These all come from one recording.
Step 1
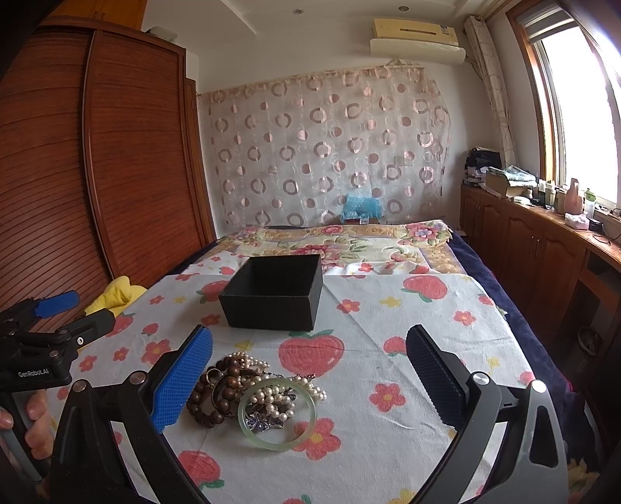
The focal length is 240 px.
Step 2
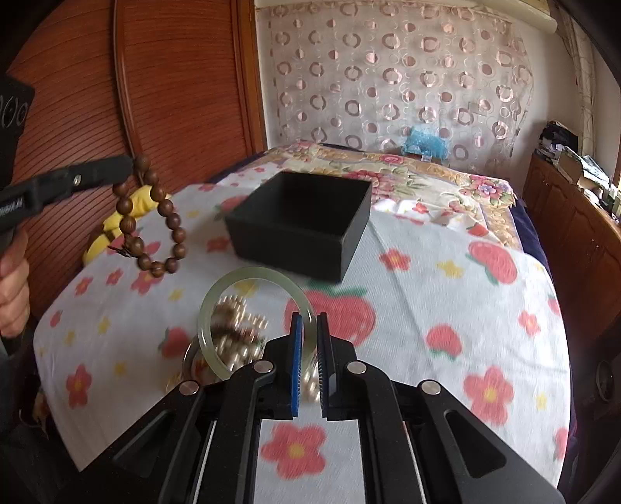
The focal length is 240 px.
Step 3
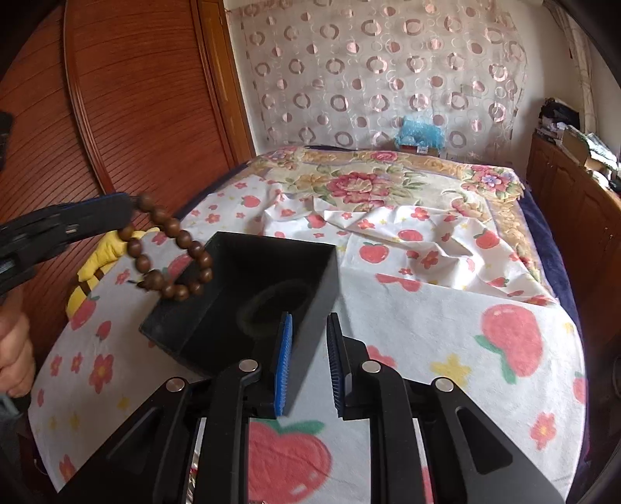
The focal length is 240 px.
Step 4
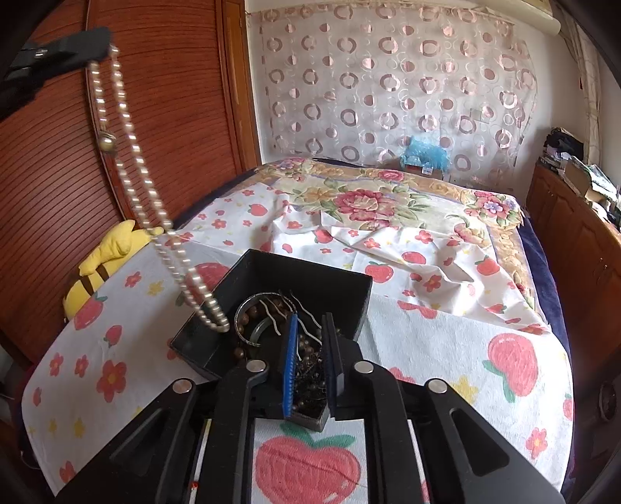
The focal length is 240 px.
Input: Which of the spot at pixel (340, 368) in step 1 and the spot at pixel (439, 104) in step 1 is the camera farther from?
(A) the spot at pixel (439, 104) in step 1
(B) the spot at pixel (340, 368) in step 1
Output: (A)
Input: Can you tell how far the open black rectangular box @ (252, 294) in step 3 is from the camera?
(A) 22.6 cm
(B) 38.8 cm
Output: (A)
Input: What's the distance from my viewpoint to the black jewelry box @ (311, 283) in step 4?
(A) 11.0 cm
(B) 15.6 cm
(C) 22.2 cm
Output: (C)
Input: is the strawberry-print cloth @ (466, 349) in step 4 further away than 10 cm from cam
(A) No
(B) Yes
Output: (B)
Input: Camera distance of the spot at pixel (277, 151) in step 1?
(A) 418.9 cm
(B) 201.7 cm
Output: (B)
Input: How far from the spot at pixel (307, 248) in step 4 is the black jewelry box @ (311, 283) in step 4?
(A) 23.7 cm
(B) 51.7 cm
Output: (B)
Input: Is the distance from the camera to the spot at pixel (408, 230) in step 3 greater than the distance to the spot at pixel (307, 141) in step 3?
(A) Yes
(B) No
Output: (B)
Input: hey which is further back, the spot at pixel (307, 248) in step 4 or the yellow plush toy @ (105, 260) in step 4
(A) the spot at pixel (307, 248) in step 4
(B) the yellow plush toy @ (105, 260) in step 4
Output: (A)
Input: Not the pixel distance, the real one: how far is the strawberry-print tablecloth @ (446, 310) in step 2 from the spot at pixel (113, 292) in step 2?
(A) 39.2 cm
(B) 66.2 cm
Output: (A)
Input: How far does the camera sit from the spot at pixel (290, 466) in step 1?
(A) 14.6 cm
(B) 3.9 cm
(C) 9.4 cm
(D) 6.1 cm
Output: (A)
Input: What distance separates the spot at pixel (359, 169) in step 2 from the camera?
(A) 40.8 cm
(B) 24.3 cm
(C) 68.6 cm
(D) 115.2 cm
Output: (D)
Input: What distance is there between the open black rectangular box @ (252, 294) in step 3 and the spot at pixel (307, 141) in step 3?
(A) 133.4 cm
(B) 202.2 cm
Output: (B)
